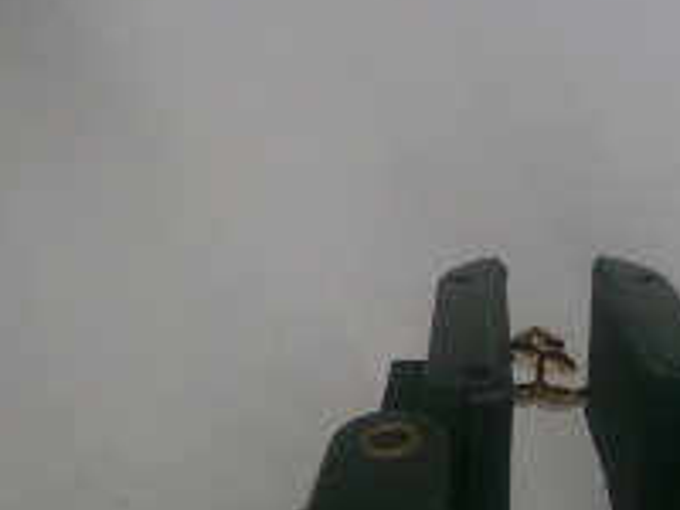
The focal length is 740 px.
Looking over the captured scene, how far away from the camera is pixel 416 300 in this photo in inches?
7.00

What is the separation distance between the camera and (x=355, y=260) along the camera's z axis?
7.23 inches

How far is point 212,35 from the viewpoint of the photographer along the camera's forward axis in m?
0.215

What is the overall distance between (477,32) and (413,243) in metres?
0.068

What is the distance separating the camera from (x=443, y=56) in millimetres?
205

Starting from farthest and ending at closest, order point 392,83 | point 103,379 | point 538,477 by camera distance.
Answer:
point 392,83, point 103,379, point 538,477

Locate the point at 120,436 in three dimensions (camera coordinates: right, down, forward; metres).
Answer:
(-0.047, 0.040, 0.173)

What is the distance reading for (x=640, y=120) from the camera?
19.1 cm

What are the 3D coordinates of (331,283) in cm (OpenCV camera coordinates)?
(-0.1, 0.7, 18.2)

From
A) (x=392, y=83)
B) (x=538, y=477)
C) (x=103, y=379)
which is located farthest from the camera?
(x=392, y=83)

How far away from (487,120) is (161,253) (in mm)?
90

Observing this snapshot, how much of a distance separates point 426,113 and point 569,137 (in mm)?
39

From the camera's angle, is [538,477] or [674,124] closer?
[538,477]

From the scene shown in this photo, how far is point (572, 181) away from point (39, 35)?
0.496 ft

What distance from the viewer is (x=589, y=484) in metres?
0.156

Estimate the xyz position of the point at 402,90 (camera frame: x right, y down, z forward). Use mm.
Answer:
(18, -45, 202)

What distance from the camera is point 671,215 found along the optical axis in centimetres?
17.9

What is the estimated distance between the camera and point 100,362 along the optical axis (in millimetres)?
180

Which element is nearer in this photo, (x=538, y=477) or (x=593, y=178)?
(x=538, y=477)

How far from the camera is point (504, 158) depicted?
0.190 meters

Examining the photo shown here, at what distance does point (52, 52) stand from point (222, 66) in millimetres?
46

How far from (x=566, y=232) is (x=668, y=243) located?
0.026 m

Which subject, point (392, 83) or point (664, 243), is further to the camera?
point (392, 83)
